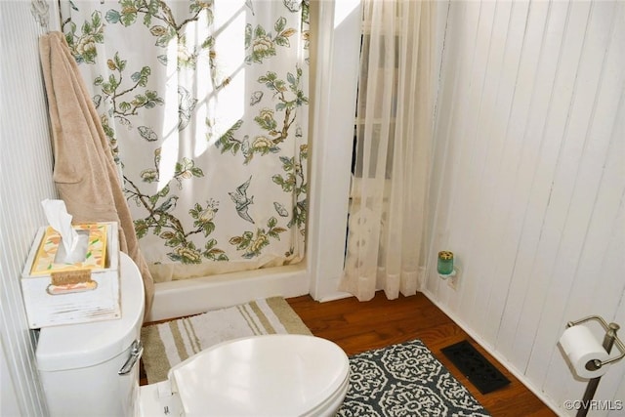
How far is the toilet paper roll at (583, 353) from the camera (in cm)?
151.9
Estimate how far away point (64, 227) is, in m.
1.18
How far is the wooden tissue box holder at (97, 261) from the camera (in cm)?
112.9
